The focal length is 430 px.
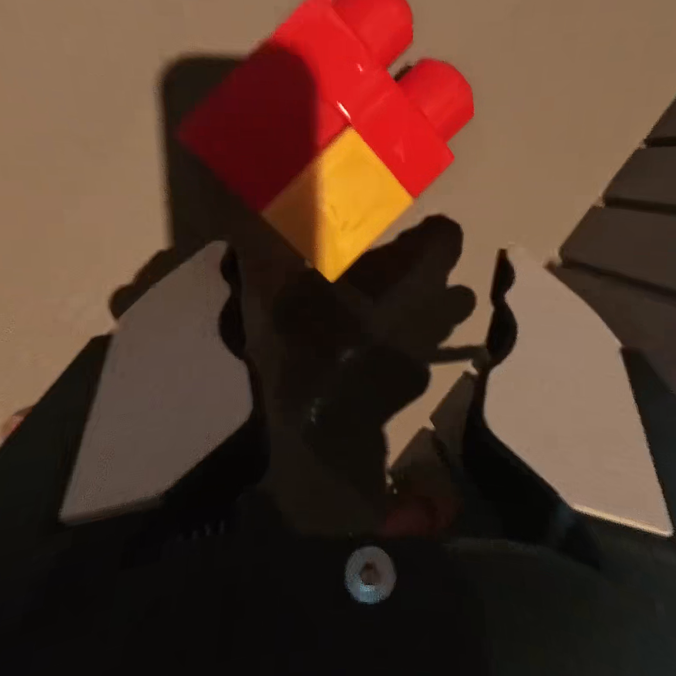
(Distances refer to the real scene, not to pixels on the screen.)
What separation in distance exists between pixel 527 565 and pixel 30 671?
0.05 m

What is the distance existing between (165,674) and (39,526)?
0.03 metres

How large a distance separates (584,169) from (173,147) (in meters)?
0.17

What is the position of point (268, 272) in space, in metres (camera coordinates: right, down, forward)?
(-0.026, -0.027, 0.170)

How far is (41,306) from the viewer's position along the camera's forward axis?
162 millimetres

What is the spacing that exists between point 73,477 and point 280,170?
0.09 metres

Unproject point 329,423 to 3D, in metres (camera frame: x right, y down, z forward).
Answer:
(-0.003, 0.035, 0.199)

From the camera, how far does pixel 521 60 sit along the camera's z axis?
0.15 metres

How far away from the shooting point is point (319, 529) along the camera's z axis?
0.720 ft

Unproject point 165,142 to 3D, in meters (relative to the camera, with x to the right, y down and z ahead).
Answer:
(-0.060, -0.069, 0.147)

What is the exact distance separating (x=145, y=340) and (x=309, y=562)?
0.06 m

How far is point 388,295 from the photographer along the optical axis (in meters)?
0.18

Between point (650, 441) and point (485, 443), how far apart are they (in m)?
0.03

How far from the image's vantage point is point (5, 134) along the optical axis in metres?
0.14

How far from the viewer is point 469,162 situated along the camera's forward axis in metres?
0.16

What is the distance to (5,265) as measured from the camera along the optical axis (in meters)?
0.15

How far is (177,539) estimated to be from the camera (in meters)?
0.07

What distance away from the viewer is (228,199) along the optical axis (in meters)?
0.16
